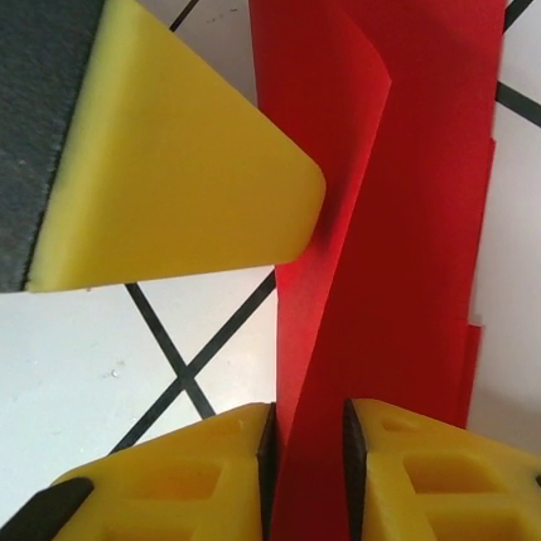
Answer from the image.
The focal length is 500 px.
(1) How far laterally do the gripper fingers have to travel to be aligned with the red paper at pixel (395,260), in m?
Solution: right: 0.017
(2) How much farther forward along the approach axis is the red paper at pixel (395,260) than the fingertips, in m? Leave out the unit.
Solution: 0.023
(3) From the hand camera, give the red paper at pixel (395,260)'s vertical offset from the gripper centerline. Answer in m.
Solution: up: 0.023
